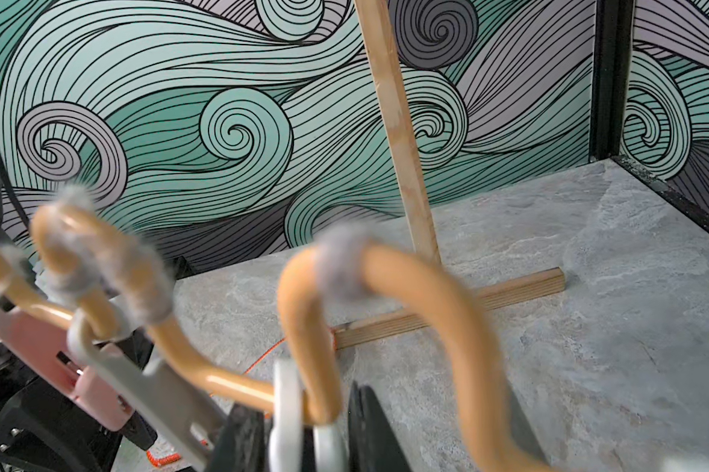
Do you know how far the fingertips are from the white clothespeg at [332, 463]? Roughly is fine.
0.02 m
